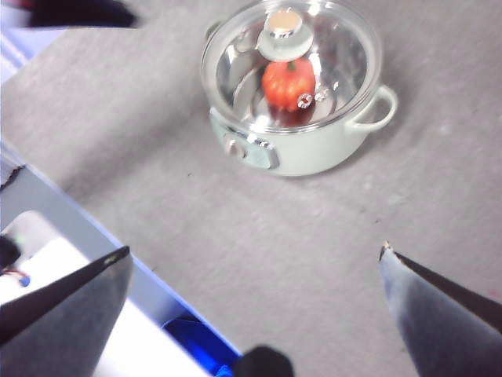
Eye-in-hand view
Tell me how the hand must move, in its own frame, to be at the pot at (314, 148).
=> right 7.5 centimeters, down 4.7 centimeters and forward 33.1 centimeters
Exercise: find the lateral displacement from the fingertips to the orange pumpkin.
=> right 4.5 centimeters
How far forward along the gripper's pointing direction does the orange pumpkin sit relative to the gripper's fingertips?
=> 39.6 centimeters
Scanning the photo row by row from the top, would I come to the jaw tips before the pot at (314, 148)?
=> no
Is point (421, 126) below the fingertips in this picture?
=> no
